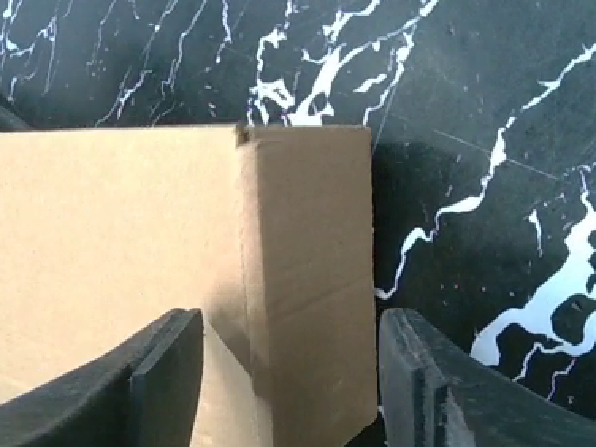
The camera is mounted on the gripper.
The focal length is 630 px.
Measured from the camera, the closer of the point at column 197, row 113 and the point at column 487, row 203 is the point at column 487, row 203.
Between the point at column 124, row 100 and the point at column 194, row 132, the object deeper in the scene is the point at column 124, row 100.
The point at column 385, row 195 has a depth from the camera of 190mm.
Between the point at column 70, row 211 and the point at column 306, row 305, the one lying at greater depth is the point at column 70, row 211.
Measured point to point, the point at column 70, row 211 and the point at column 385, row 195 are 96mm apart.
